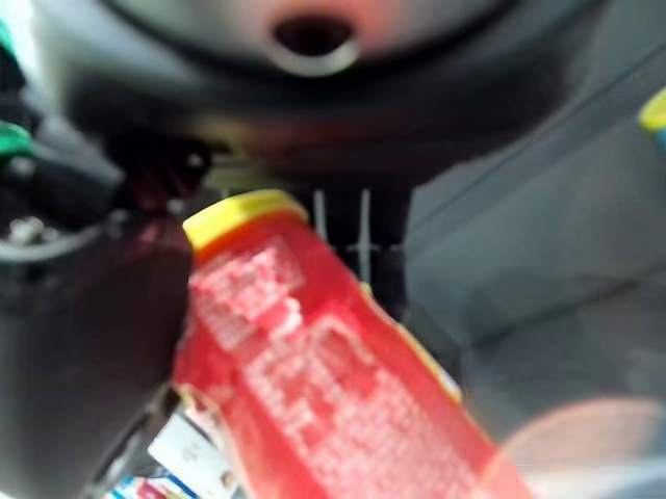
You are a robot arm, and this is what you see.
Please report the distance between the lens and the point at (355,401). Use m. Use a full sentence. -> The distance between the lens and the point at (355,401) is 0.08 m.
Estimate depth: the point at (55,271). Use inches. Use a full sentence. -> Looking through the camera, the point at (55,271) is about 2 in away.
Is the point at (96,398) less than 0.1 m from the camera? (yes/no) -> yes
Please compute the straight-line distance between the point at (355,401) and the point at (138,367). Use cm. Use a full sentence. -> The distance of the point at (355,401) from the point at (138,367) is about 5 cm.
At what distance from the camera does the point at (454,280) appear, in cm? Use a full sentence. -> Seen from the camera, the point at (454,280) lies at a depth of 45 cm.
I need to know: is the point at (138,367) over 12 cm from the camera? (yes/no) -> no
